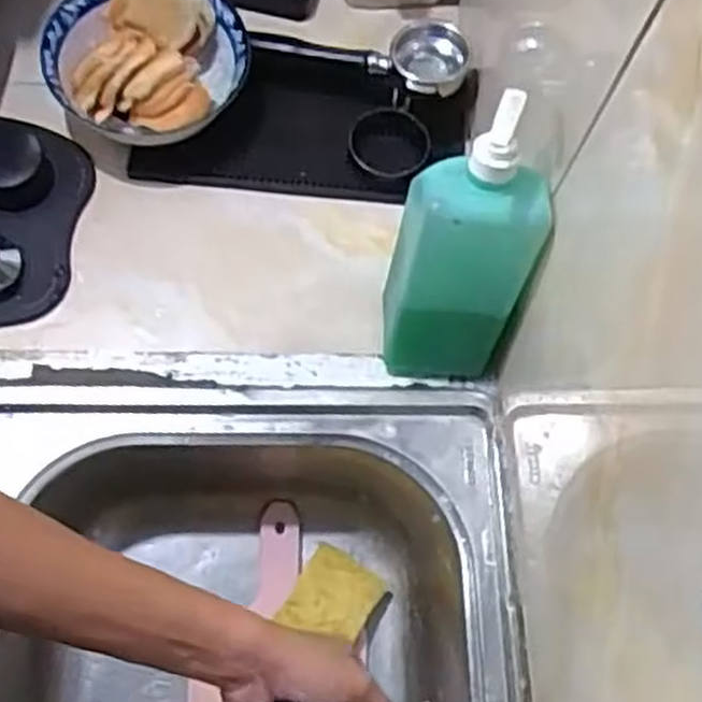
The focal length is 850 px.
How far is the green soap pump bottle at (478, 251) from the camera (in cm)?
59.2
